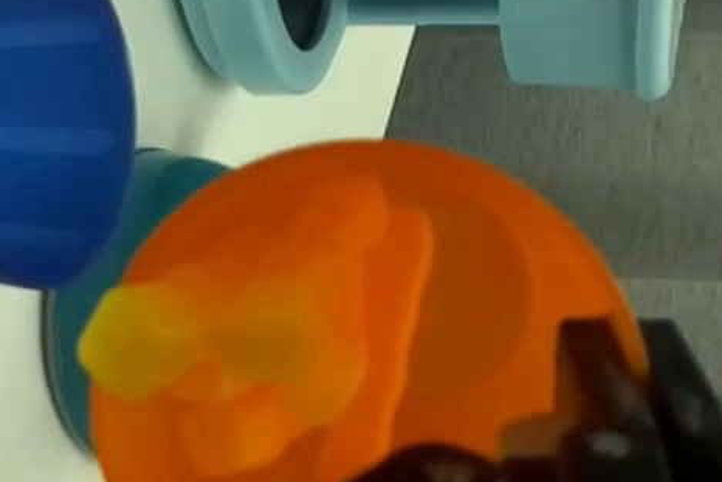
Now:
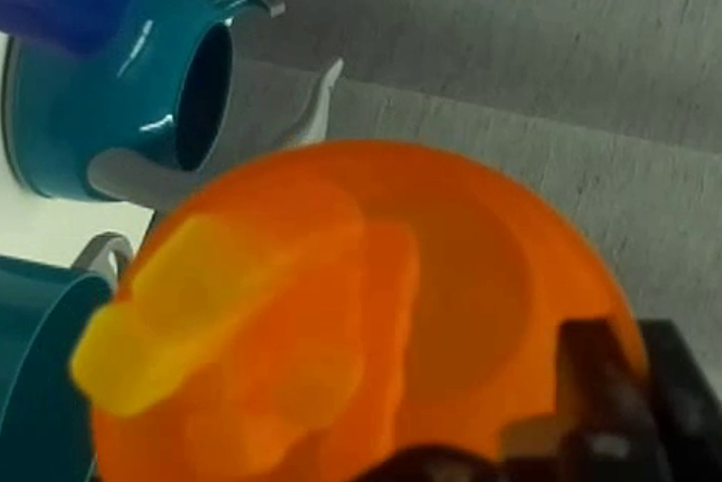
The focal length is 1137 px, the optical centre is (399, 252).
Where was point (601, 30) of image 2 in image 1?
out of view
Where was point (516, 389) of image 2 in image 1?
moved
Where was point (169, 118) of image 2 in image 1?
hidden
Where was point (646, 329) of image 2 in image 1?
on the gripper
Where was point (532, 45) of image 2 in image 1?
[705, 205]
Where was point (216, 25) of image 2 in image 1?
hidden
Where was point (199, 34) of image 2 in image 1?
hidden
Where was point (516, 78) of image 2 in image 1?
[694, 243]
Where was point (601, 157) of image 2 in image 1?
out of view
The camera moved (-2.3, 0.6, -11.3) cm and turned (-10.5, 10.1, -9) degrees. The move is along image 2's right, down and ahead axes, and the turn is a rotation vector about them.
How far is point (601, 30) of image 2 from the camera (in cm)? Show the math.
Match in image 1: out of view, so can't triangulate
Estimated depth ≈ 121.6 cm
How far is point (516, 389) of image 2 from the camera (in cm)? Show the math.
Match in image 1: it moved, so can't triangulate
Estimated depth ≈ 17.4 cm
